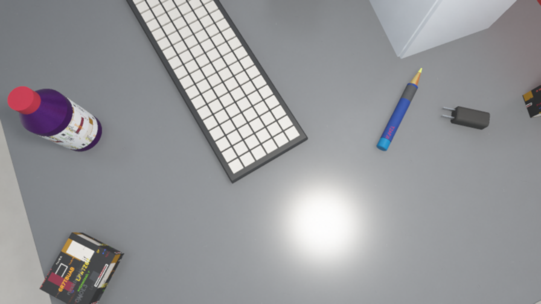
* **the surface at (254, 93) observed depth:** 0.546 metres.
* **the marker located at (398, 113) depth value:** 0.537 metres.
* **measured distance the surface at (53, 149) to the keyboard located at (220, 82):** 0.271 metres.
* **estimated depth of the box located at (81, 270):** 0.476 metres.
